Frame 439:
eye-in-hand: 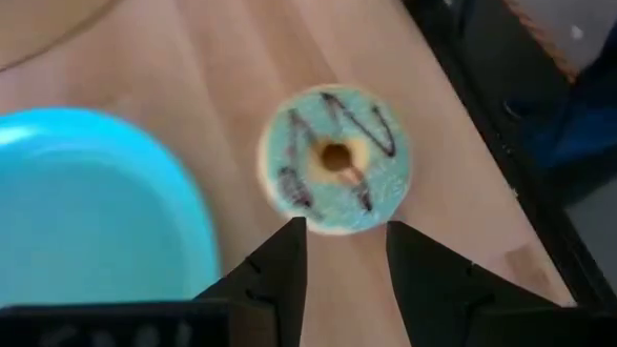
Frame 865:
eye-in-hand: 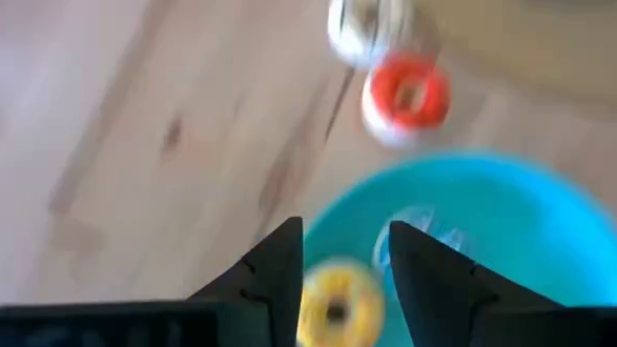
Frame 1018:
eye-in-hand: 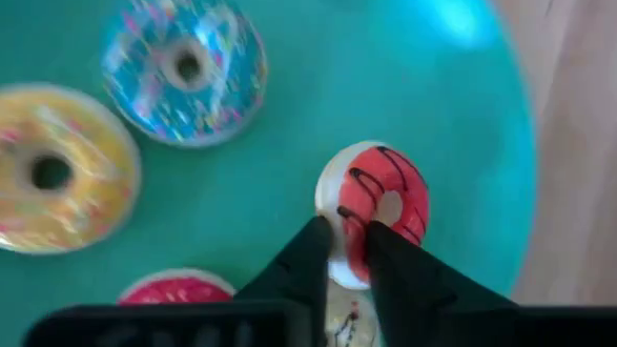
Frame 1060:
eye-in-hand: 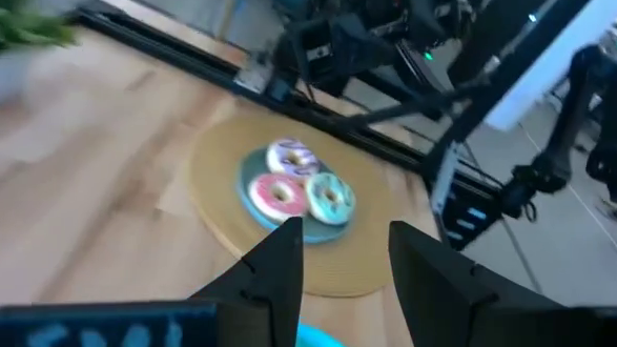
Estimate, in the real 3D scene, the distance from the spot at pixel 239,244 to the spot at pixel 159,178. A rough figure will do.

Best guess: 14 centimeters.

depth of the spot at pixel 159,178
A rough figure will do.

I'd say 45 centimeters.

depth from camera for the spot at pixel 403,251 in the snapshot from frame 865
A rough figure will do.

The camera is 9 centimeters from the spot at pixel 403,251 in the snapshot from frame 865.

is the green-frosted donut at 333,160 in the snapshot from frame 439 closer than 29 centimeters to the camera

yes

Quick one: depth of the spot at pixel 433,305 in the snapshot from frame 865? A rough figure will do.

It's 8 centimeters away.

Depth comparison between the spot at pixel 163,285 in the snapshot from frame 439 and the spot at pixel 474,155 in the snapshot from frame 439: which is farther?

the spot at pixel 474,155 in the snapshot from frame 439

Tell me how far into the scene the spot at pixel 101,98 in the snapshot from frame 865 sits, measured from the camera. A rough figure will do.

Around 21 centimeters.

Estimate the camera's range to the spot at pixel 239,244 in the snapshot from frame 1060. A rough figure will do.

Maybe 44 centimeters.

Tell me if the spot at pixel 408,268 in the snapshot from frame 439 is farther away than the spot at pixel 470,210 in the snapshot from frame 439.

no

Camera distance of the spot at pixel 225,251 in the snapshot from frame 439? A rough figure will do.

The camera is 21 centimeters from the spot at pixel 225,251 in the snapshot from frame 439.

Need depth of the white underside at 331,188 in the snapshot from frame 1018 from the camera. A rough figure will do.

The depth is 11 centimeters.

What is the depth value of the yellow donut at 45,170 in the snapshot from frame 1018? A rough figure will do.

Close to 12 centimeters.

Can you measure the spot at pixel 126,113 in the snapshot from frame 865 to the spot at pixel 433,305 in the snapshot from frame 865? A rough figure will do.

Straight line: 20 centimeters.

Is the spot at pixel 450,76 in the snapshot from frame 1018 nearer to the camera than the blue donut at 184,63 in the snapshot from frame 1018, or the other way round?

I'd say the blue donut at 184,63 in the snapshot from frame 1018.

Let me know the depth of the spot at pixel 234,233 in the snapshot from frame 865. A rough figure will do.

Depth: 20 centimeters.

